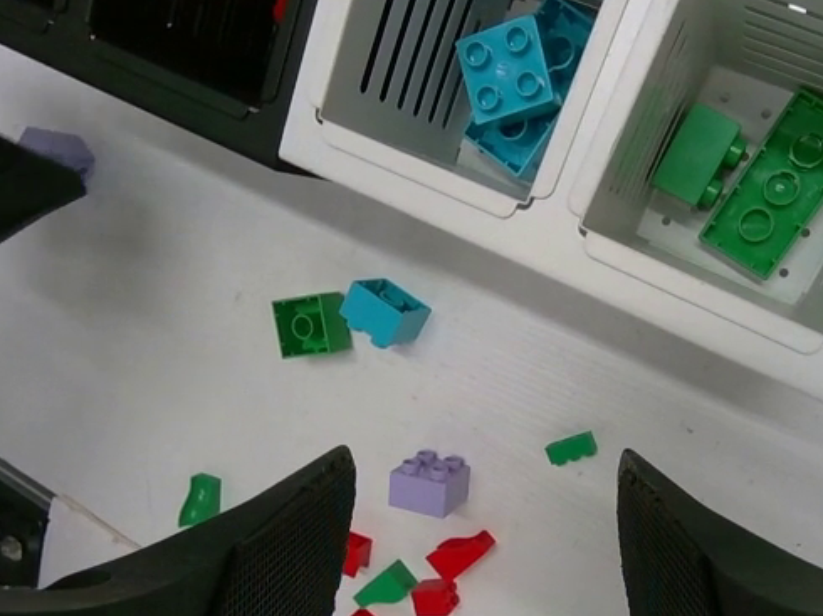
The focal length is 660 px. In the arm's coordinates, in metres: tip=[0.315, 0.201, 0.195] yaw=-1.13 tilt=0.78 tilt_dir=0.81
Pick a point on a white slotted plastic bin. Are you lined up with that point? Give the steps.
White slotted plastic bin: at (393, 103)
Going straight down, the gripper lands at: (625, 367)
Gap right in the picture ≈ -0.070 m
Gap up in the picture ≈ 0.104 m
Picture right, in the arm's axes = (cos(yaw), sin(yaw)) = (cos(-1.13), sin(-1.13)) = (0.427, -0.904)
Picture up, in the arm's axes = (-sin(yaw), cos(yaw)) = (0.904, 0.427)
Move = gap right × picture right + gap up × picture up = -0.070 × (0.427, -0.904) + 0.104 × (0.904, 0.427) = (0.064, 0.108) m
Target = tip + move = (0.315, 0.201) + (0.064, 0.108) = (0.379, 0.309) m
Length of the move = √(0.064² + 0.108²) = 0.126 m
Lined up (within 0.02 m)? 0.126 ≥ 0.02, so no
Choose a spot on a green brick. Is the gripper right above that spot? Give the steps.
Green brick: at (815, 141)
Going straight down, the gripper lands at: (625, 367)
Gap right in the picture ≈ 0.074 m
Gap up in the picture ≈ 0.094 m
Picture right, in the arm's axes = (cos(yaw), sin(yaw)) = (cos(-1.13), sin(-1.13)) = (0.427, -0.904)
Picture up, in the arm's axes = (-sin(yaw), cos(yaw)) = (0.904, 0.427)
Move = gap right × picture right + gap up × picture up = 0.074 × (0.427, -0.904) + 0.094 × (0.904, 0.427) = (0.117, -0.027) m
Target = tip + move = (0.315, 0.201) + (0.117, -0.027) = (0.432, 0.174) m
Length of the move = √(0.117² + (-0.027)²) = 0.120 m
Lined up (within 0.02 m)? 0.120 ≥ 0.02, so no
